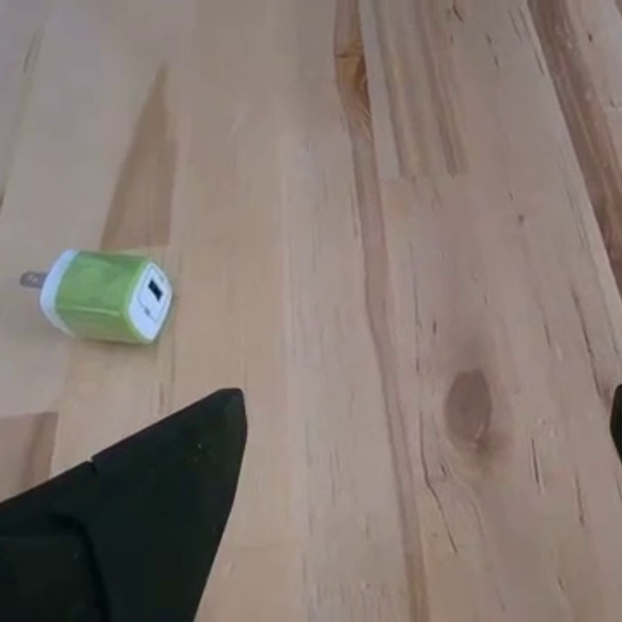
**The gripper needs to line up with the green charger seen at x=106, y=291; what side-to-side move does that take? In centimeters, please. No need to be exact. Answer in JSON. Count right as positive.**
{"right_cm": -11}

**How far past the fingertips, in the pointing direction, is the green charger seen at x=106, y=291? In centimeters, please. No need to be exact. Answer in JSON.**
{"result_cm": 10}

